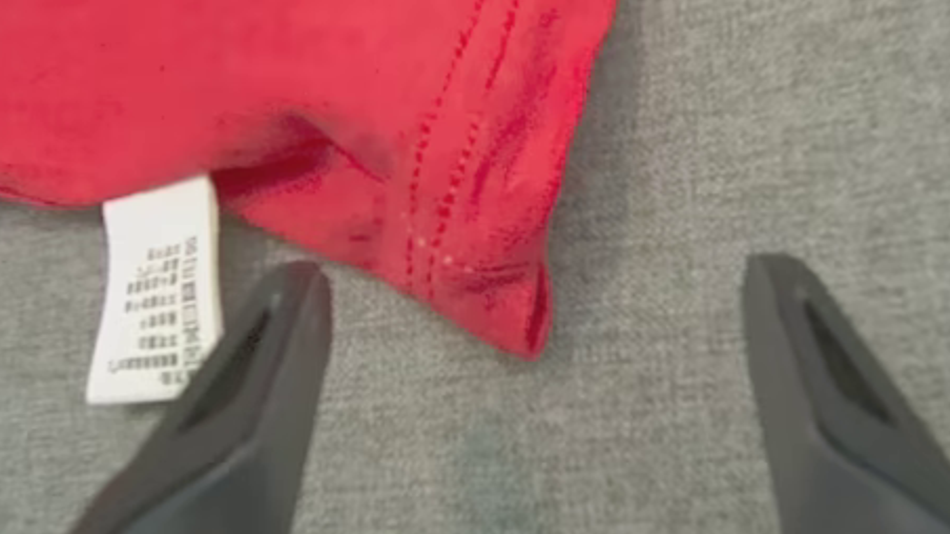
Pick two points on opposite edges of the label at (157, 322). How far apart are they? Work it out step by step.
Actual size ≈ 3.4 cm
Endpoints: (151, 401), (170, 186)
Size in the image = √((170 - 151)² + (401 - 186)²) = 216 px
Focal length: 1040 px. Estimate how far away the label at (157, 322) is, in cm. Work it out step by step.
Depth = focal length · actual size / size in the image = 1040 · 3.4 / 216 = 16.4 cm
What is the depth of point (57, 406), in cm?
16.4
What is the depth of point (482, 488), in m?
0.130
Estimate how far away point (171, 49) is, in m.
0.170
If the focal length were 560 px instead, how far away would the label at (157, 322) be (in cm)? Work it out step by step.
Depth = focal length · actual size / size in the image = 560 · 3.4 / 216 = 8.8 cm
